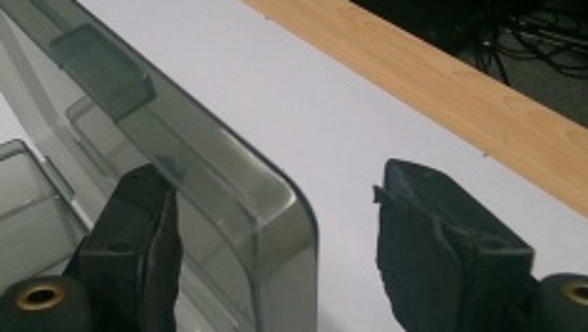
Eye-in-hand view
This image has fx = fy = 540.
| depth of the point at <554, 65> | 162.5 cm |
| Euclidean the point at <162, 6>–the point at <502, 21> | 154.4 cm |
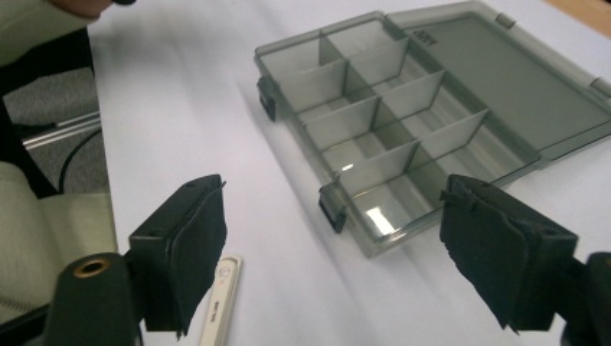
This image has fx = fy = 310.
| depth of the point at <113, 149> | 27.0 cm |
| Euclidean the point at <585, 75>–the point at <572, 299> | 34.1 cm |
